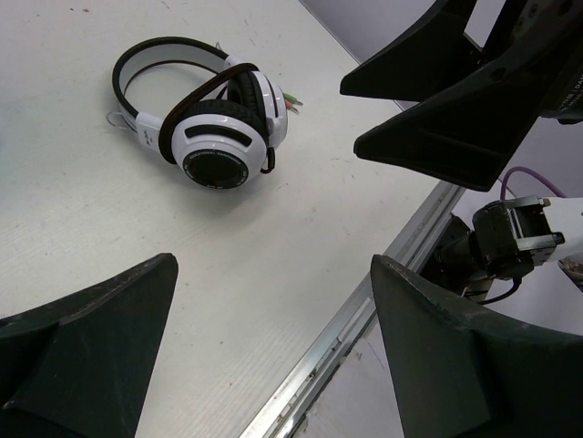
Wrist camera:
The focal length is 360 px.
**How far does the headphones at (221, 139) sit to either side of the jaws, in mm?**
Roughly 55 mm to the left.

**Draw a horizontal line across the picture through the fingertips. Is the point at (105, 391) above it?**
No.

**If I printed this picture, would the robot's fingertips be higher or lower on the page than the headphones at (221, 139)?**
In the picture, the robot's fingertips appear lower than the headphones at (221, 139).

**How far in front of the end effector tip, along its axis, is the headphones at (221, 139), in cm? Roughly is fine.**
19 cm.

